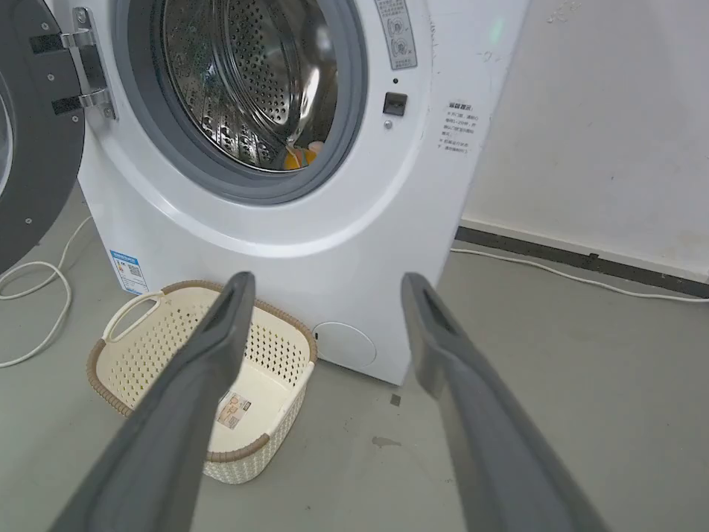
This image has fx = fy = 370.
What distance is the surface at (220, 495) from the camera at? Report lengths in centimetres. Depth: 50.8 cm.
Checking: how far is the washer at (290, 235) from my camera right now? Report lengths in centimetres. That's 53.3 cm.
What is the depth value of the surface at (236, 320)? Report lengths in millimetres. Somewhere near 89 mm.
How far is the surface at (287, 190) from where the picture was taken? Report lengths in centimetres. 49.1 cm from the camera.
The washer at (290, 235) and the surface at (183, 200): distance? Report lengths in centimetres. Roughly 18.8 cm.
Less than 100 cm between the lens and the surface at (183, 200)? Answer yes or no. yes
